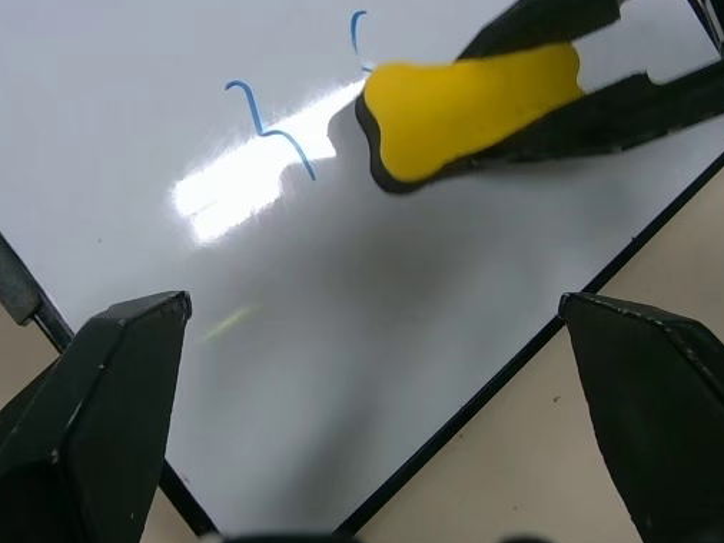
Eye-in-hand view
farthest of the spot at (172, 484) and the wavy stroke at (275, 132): The wavy stroke at (275, 132)
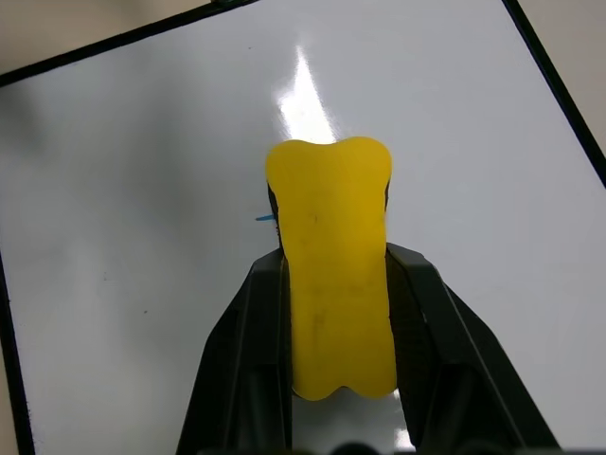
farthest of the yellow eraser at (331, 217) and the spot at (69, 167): The spot at (69, 167)
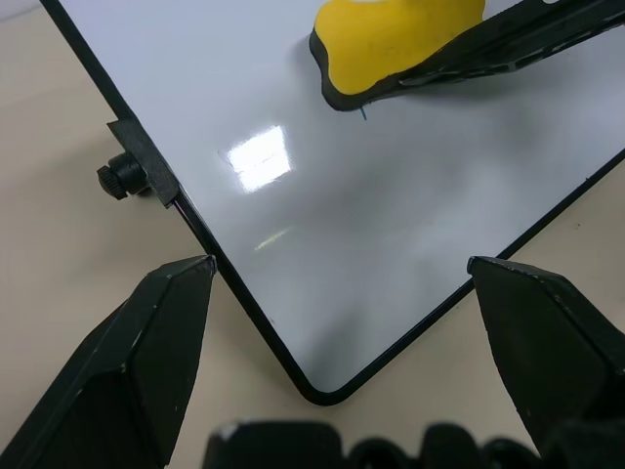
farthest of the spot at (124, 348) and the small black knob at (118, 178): The small black knob at (118, 178)
